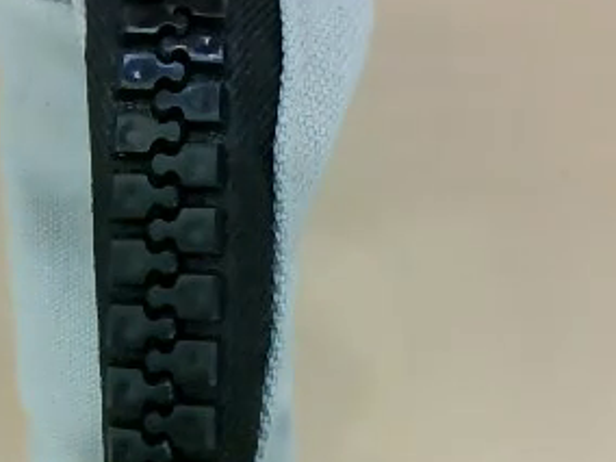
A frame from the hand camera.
The scene depth at the spot at (491, 406) is 42.7 centimeters.
The scene depth at the spot at (144, 194) is 9.1 centimeters.
The scene depth at the spot at (547, 59) is 39.1 centimeters.
The scene depth at the spot at (126, 42) is 9.3 centimeters.
The scene depth at the spot at (74, 287) is 12.6 centimeters.
The scene depth at the spot at (515, 358) is 42.3 centimeters.
